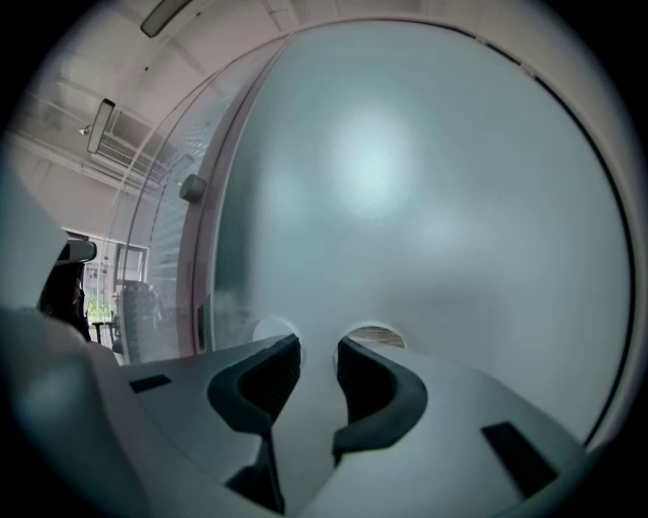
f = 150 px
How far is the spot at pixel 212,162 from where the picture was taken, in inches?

Its depth is about 5.5 inches.

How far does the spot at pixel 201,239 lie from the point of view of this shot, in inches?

It's roughly 4.9 inches from the lens.

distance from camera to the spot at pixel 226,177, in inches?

5.6 inches from the camera.

